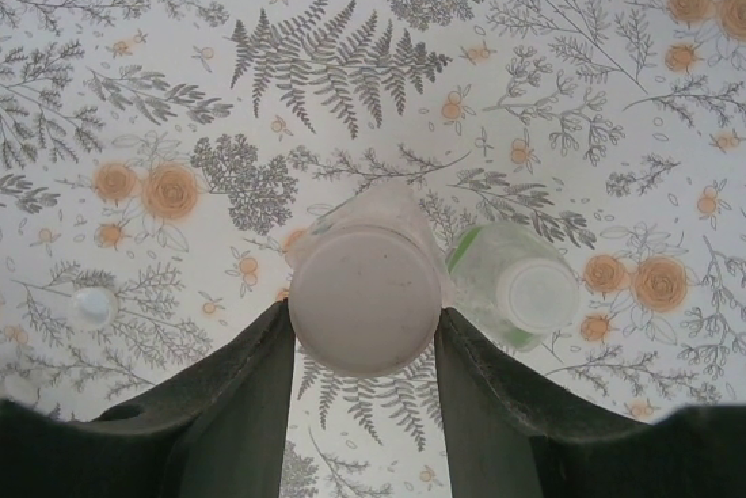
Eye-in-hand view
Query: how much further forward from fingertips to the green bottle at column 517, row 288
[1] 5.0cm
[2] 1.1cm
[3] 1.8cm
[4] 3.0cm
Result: [1]
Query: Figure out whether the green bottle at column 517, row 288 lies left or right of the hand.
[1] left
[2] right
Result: [2]
